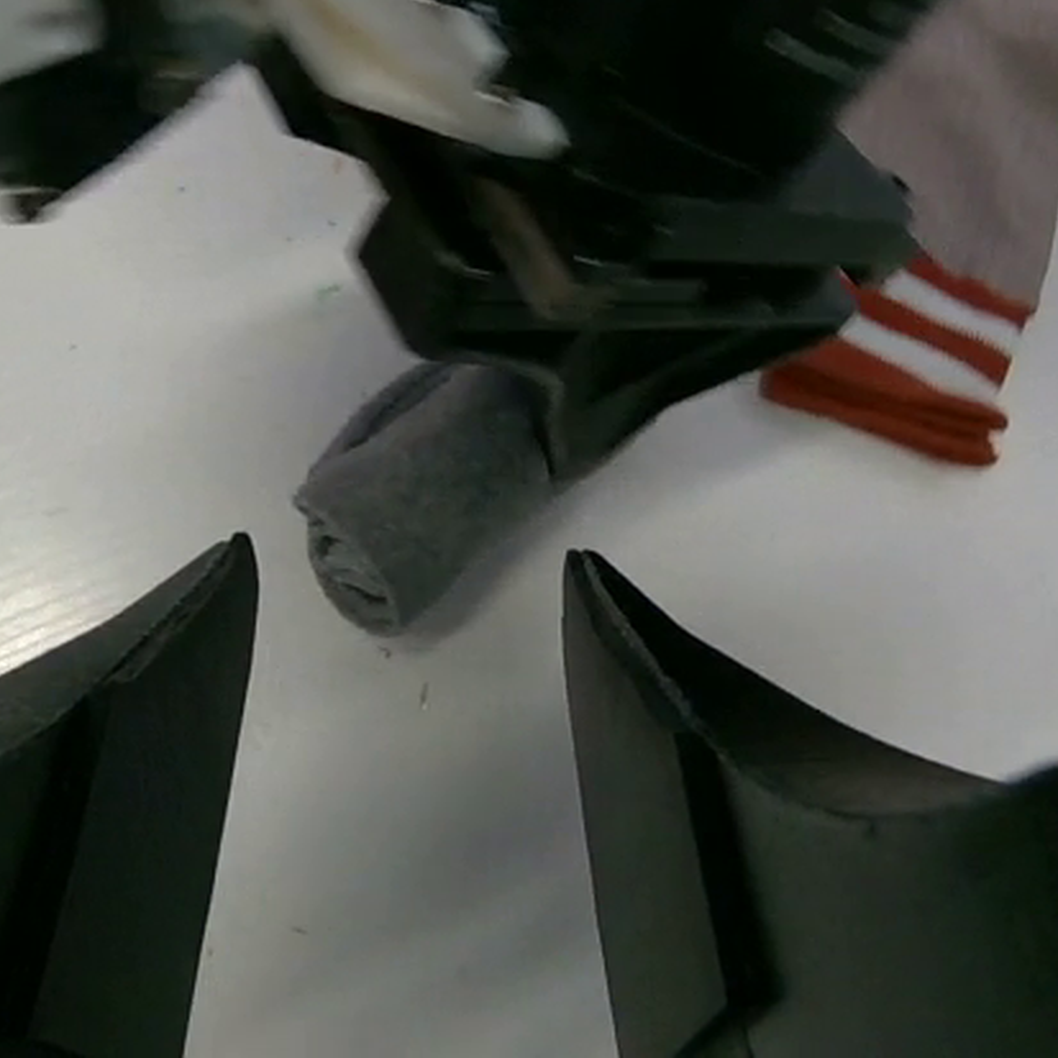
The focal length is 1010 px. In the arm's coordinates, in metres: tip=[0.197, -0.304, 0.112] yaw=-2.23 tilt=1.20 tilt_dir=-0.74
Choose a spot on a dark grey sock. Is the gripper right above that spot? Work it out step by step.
Dark grey sock: pixel (431, 475)
Where the gripper would land: (342, 645)
Offset right in the image ~ 0.013 m
Offset up in the image ~ 0.032 m
Image right, in the arm's axes = (cos(yaw), sin(yaw)) = (cos(-2.23), sin(-2.23)) = (-0.612, -0.790)
Image up, in the arm's axes = (-sin(yaw), cos(yaw)) = (0.790, -0.612)
Move = offset right * image right + offset up * image up = 0.013 * (-0.612, -0.790) + 0.032 * (0.790, -0.612) = (0.017, -0.030) m
Goal = tip + move = (0.197, -0.304) + (0.017, -0.030) = (0.214, -0.334) m
Distance to move = sqrt(0.017**2 + (-0.030)**2) = 0.034 m
Lined up (within 0.02 m)? 0.034 >= 0.02, so no
